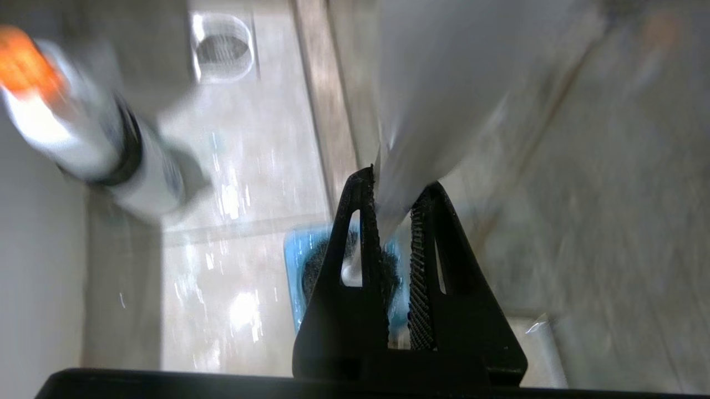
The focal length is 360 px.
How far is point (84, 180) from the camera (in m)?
0.305
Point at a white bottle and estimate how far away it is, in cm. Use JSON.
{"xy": [75, 122], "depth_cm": 24.4}
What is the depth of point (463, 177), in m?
0.536
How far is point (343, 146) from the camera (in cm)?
48.9
